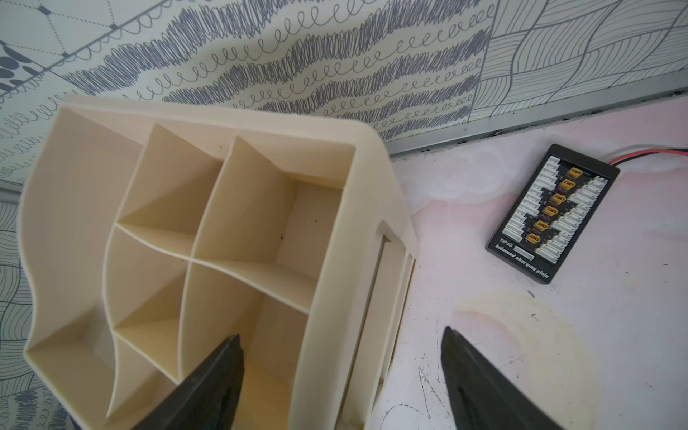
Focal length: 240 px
**Is the horizontal gap from the black connector board at <553, 209> to the right edge bigger than half the image width?**
No

**Swinging the camera to the right, is the black connector board at <553, 209> lost from view earlier or later than the middle of the current shot?**
Later

